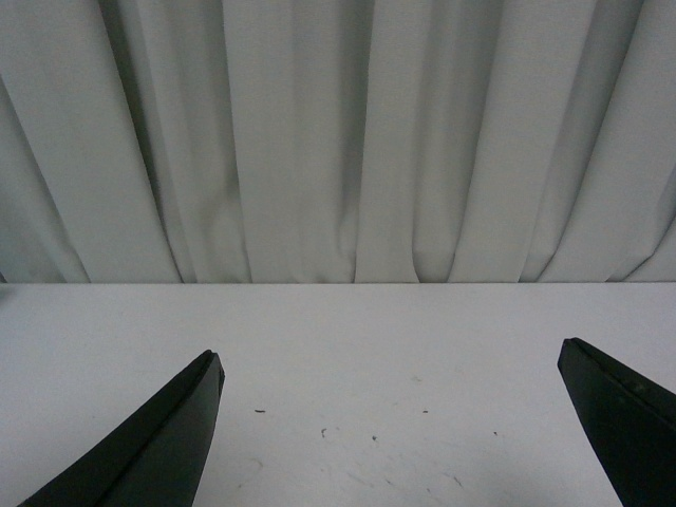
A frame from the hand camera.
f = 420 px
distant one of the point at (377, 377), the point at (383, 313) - The point at (383, 313).
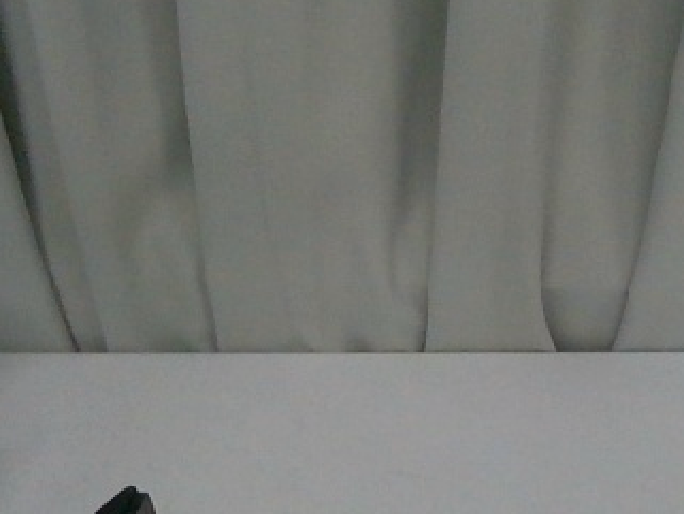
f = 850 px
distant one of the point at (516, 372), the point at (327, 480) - The point at (516, 372).
